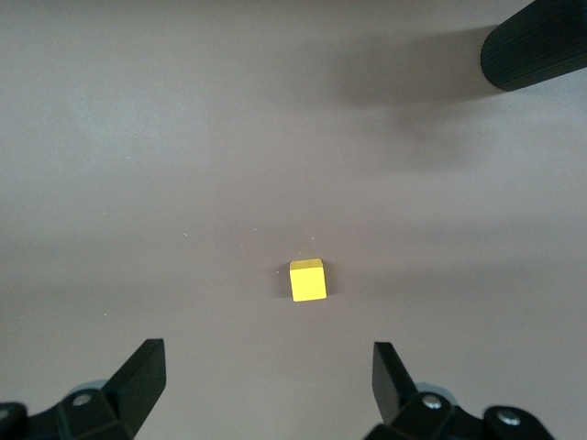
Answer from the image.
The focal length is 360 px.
Consider two statements: the yellow block at pixel x=306, y=272 is to the right of the black ribbed cylinder at pixel x=537, y=46, and the yellow block at pixel x=306, y=272 is to the left of the black ribbed cylinder at pixel x=537, y=46. Which statement fails, the second claim or the first claim?
The first claim
Which way should the black ribbed cylinder at pixel x=537, y=46 be pushed to move it toward the nearest side edge of the photo, left or right?
Right
